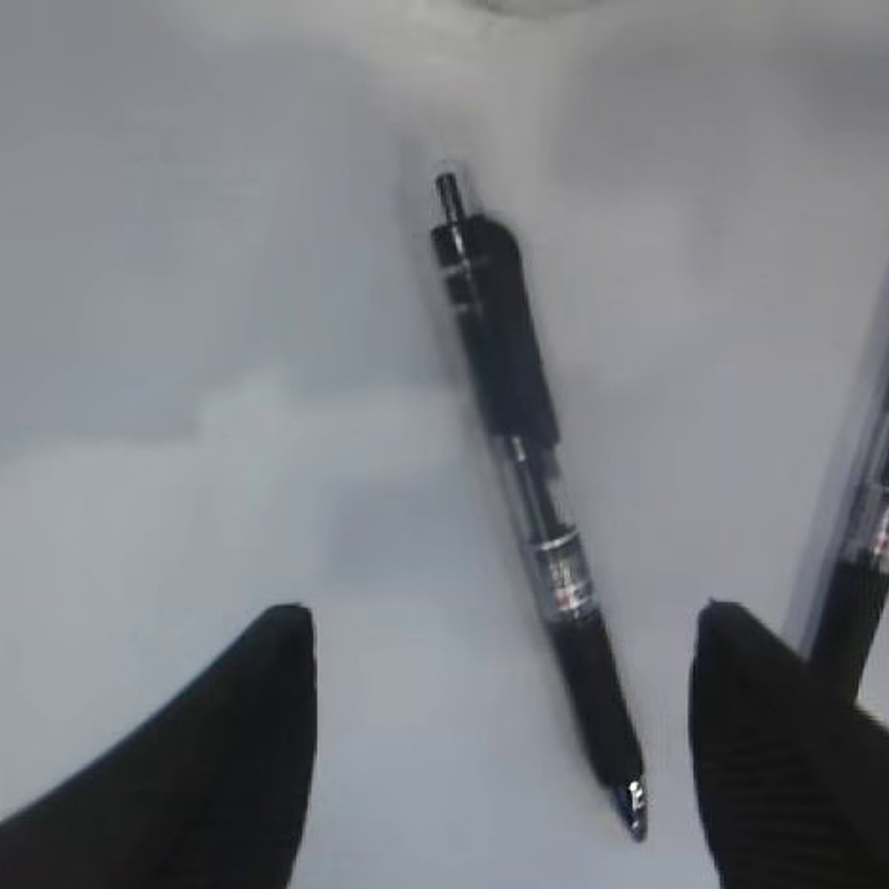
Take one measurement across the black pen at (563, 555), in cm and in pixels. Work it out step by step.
Real size: about 14.5 cm
Edge pixels: (457, 182), (643, 838)
Size in the image = sqrt((643 - 457)^2 + (838 - 182)^2) = 682 px
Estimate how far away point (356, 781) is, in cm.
19.0
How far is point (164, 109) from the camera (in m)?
0.166
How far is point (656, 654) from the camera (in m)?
0.207
